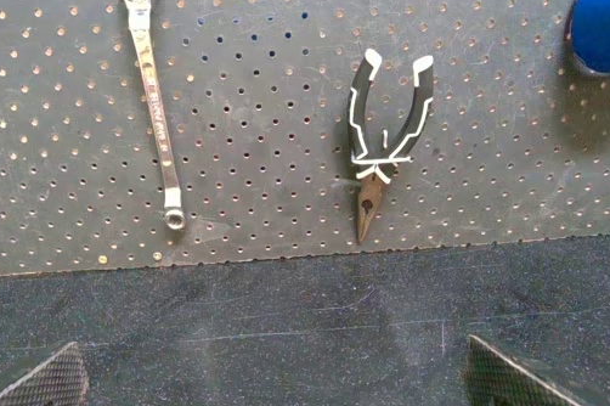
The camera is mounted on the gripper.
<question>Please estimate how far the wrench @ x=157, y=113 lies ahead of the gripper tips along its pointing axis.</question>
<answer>236 millimetres or so.</answer>
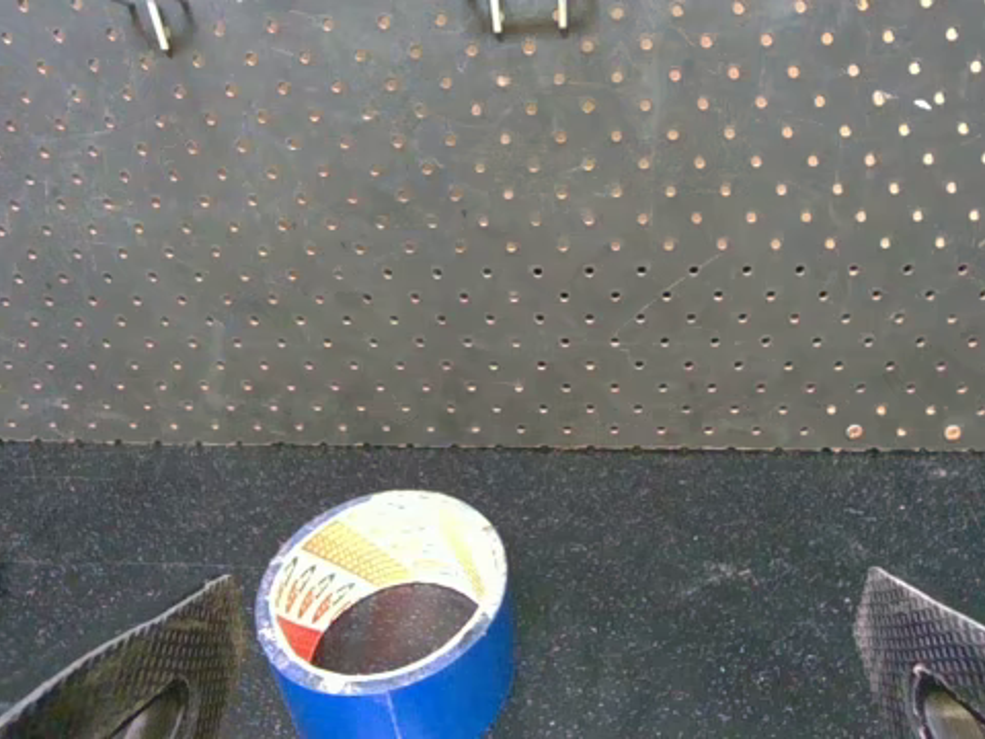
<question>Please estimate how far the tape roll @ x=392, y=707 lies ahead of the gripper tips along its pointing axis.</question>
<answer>58 millimetres or so.</answer>
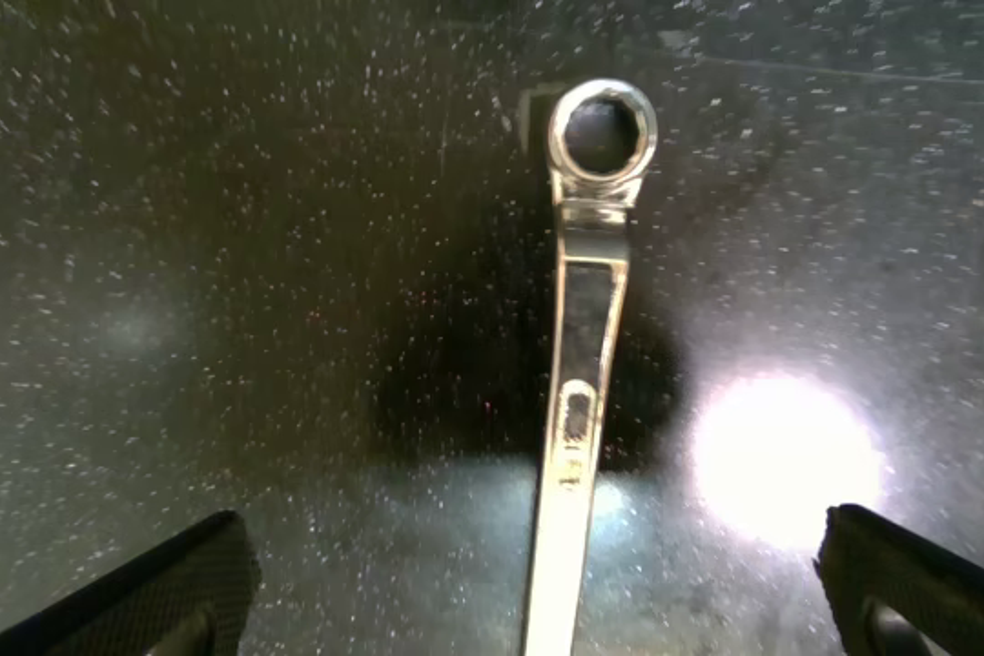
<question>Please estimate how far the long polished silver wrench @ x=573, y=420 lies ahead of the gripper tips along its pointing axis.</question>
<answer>37 millimetres or so.</answer>
